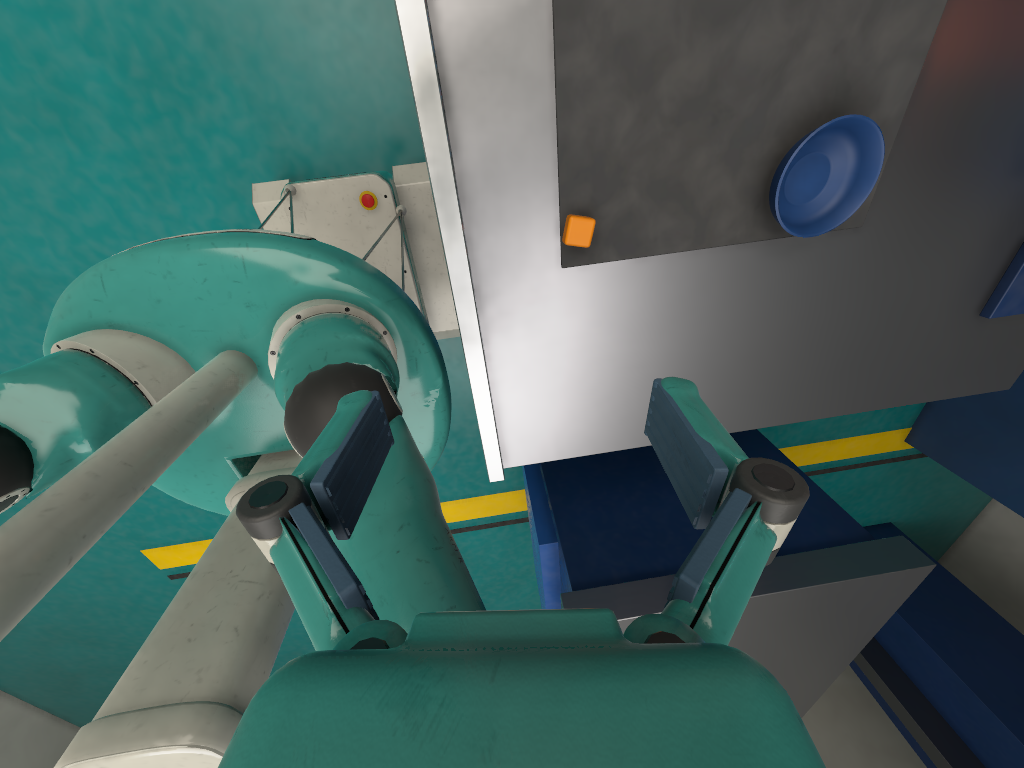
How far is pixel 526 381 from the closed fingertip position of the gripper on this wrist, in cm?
37.5

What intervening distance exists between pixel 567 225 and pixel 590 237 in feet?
0.093

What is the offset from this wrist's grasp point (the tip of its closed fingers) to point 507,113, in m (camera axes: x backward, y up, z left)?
(-0.214, 0.269, 0.006)

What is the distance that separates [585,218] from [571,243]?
1.10 inches

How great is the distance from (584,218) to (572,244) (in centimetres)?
2.8

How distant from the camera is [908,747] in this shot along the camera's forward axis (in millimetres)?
2543

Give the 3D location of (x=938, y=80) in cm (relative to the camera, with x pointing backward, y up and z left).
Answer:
(-37.5, 31.2, -43.8)

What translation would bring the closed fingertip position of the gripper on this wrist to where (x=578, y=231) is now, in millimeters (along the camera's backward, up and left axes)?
(-255, 173, -69)

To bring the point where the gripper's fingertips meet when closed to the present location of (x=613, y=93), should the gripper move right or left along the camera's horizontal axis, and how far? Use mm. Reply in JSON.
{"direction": "right", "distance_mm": 95}

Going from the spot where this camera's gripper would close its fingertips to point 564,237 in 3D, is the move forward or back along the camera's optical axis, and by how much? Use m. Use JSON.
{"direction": "forward", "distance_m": 0.262}

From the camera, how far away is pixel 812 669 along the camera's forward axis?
972 millimetres

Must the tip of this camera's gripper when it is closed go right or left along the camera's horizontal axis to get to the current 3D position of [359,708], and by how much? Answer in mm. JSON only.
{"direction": "left", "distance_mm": 20}

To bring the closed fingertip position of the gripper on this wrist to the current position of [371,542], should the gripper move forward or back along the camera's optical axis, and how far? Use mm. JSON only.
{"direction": "forward", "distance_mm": 131}

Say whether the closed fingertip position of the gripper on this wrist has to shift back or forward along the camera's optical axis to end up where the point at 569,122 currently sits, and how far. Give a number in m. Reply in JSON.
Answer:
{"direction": "forward", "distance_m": 0.218}

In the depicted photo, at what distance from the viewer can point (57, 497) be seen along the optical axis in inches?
11.04

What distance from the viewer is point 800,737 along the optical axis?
0.041m

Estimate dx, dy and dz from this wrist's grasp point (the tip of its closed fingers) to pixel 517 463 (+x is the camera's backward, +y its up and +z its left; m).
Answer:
(-0.454, -0.119, -0.007)

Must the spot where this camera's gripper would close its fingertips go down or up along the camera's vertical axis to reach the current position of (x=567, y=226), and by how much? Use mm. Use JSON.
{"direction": "up", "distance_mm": 178}

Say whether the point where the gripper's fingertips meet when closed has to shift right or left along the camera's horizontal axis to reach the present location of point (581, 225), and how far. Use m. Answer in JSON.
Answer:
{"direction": "right", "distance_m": 0.072}

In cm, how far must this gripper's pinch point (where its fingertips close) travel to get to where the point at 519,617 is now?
8.4
